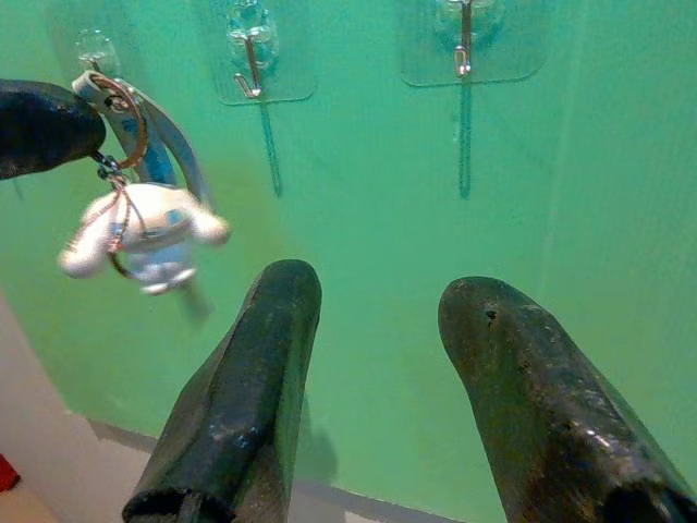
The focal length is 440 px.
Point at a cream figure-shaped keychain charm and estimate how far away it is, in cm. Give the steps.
Pixel: (148, 220)
Endpoints: (140, 284), (155, 106)
Span in the image = √((155 - 140)² + (284 - 106)²) = 179 px
Actual span ≈ 6.4 cm
Depth = focal length · actual span / span in the image = 440 · 6.4 / 179 = 15.7 cm
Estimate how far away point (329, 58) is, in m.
0.18
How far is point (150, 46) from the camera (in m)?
0.19
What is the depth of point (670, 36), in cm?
13.9
